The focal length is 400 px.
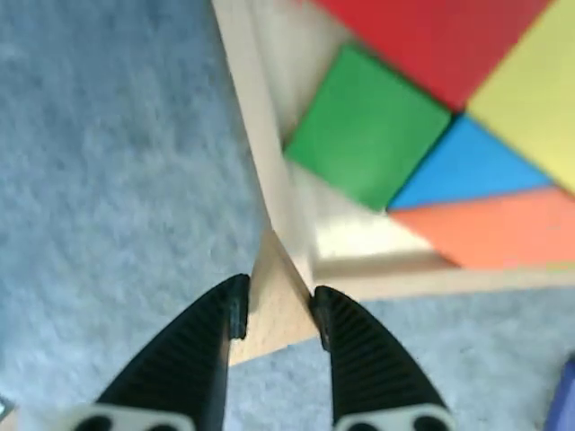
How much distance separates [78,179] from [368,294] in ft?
0.379

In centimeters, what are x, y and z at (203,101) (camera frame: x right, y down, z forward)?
(-3.0, -3.7, 13.0)

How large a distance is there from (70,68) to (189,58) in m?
0.041

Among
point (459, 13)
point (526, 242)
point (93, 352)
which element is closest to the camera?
point (459, 13)

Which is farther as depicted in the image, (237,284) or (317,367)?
(317,367)

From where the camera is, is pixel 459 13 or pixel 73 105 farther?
pixel 73 105

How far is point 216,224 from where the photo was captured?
0.497ft

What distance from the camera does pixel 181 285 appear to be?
16.8cm

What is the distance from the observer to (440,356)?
0.165m

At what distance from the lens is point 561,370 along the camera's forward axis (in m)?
0.159

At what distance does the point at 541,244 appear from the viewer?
12.7 centimetres

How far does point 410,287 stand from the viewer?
0.464ft

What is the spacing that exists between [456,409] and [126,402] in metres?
0.152

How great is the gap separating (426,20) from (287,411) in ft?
0.569

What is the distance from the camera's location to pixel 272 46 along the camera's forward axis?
112 mm

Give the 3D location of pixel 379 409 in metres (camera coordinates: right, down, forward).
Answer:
(0.016, 0.037, 0.078)

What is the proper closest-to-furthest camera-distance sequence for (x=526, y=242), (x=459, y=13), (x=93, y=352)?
1. (x=459, y=13)
2. (x=526, y=242)
3. (x=93, y=352)

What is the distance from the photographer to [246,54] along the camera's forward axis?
0.114m

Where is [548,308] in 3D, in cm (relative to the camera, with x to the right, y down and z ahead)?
(9.1, 3.3, 14.7)

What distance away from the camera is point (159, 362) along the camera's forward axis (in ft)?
0.288

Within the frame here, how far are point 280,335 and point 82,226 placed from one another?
9.6 cm

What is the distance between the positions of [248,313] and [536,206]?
0.298 feet

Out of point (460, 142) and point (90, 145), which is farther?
point (90, 145)
